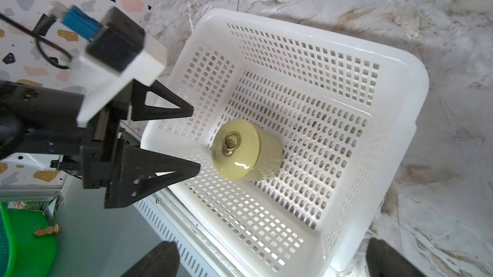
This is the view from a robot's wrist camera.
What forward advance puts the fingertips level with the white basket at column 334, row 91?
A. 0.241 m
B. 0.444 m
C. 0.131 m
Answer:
A
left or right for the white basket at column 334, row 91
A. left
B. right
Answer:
B
